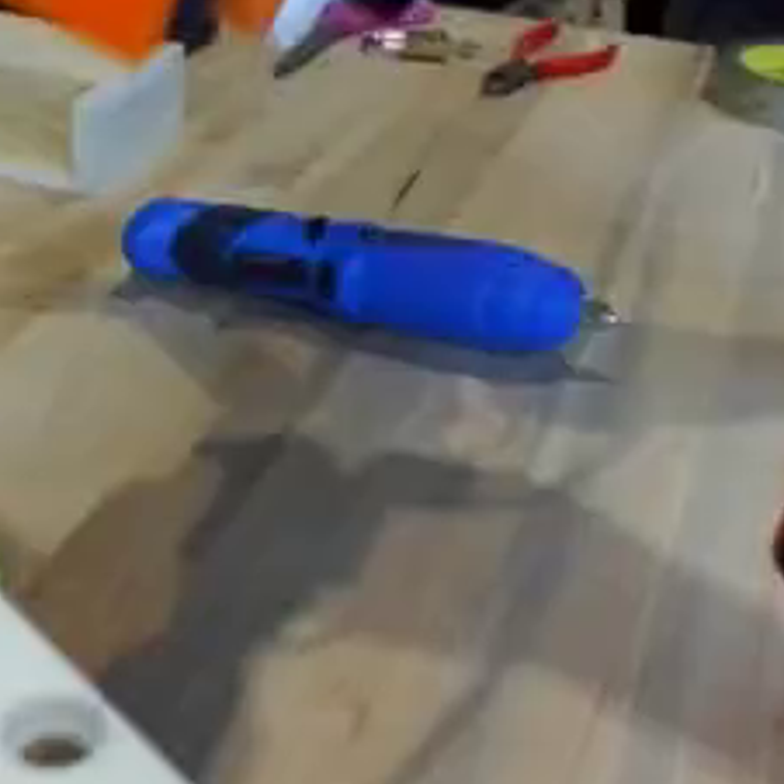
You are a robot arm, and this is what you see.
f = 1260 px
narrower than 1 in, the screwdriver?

No.

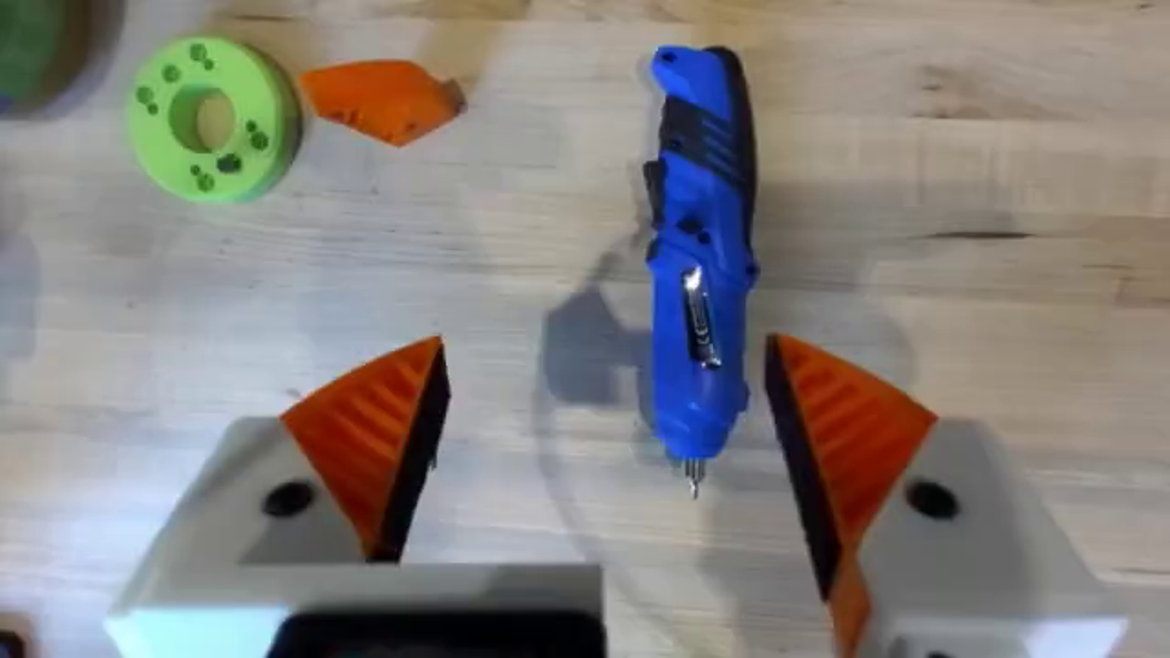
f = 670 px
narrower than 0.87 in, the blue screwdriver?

No.

